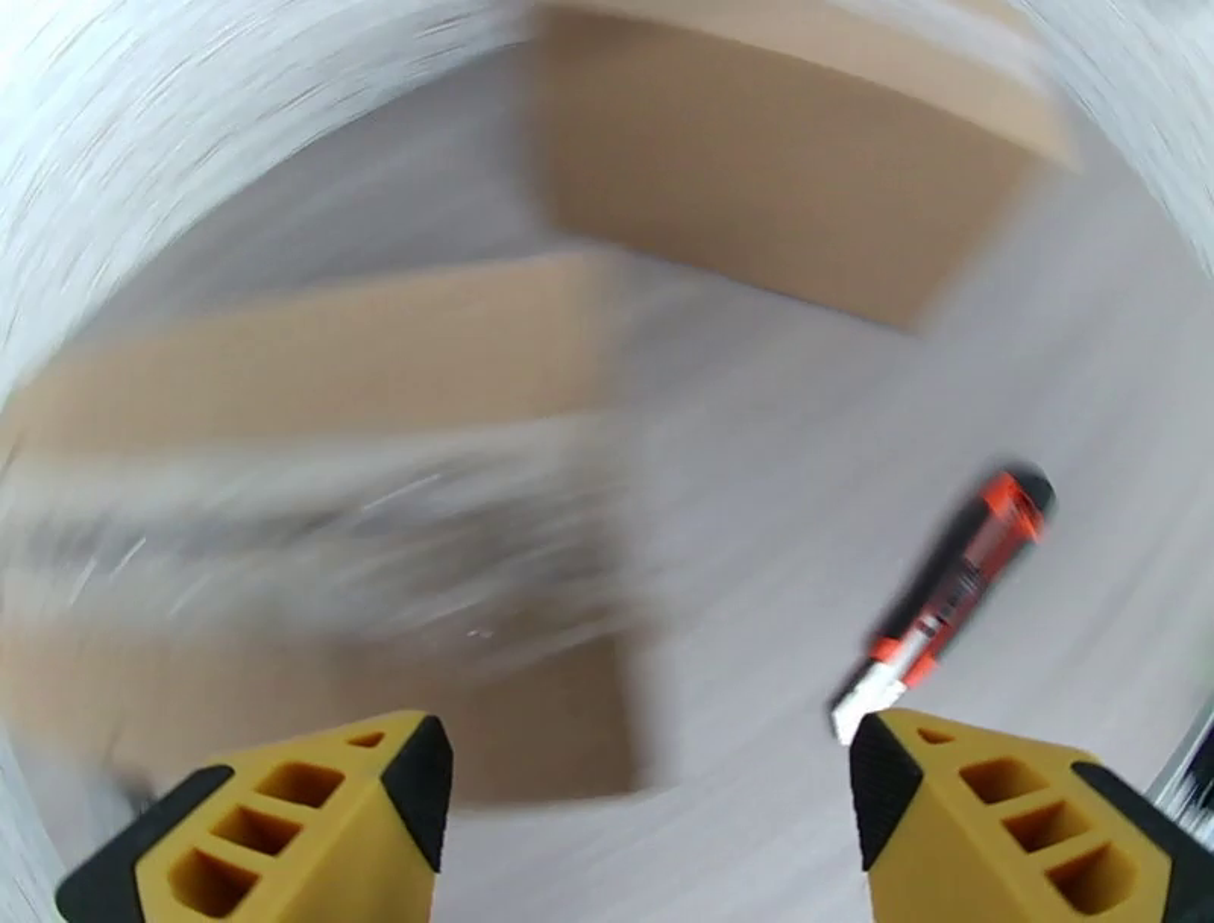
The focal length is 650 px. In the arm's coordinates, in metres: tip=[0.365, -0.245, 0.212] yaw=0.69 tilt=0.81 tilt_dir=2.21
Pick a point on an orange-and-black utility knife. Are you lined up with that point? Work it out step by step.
Orange-and-black utility knife: at (988, 533)
Going straight down, the gripper lands at: (641, 723)
Error right in the picture ≈ 0.190 m
Error up in the picture ≈ 0.067 m
Picture right, in the arm's axes = (cos(yaw), sin(yaw)) = (cos(0.69), sin(0.69)) = (0.771, 0.637)
Picture up, in the arm's axes = (-sin(yaw), cos(yaw)) = (-0.637, 0.771)
Move = error right × picture right + error up × picture up = 0.190 × (0.771, 0.637) + 0.067 × (-0.637, 0.771) = (0.104, 0.173) m
Goal = tip + move = (0.365, -0.245) + (0.104, 0.173) = (0.469, -0.072) m
Distance to move = √(0.104² + 0.173²) = 0.202 m
Lined up (within 0.02 m)? 0.202 ≥ 0.02, so no
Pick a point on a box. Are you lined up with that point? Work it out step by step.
Box: at (820, 152)
Going straight down, the gripper lands at: (641, 723)
Error right in the picture ≈ 0.076 m
Error up in the picture ≈ 0.205 m
Picture right, in the arm's axes = (cos(yaw), sin(yaw)) = (cos(0.69), sin(0.69)) = (0.771, 0.637)
Picture up, in the arm's axes = (-sin(yaw), cos(yaw)) = (-0.637, 0.771)
Move = error right × picture right + error up × picture up = 0.076 × (0.771, 0.637) + 0.205 × (-0.637, 0.771) = (-0.072, 0.206) m
Goal = tip + move = (0.365, -0.245) + (-0.072, 0.206) = (0.293, -0.039) m
Distance to move = √((-0.072)² + 0.206²) = 0.218 m
Lined up (within 0.02 m)? 0.218 ≥ 0.02, so no
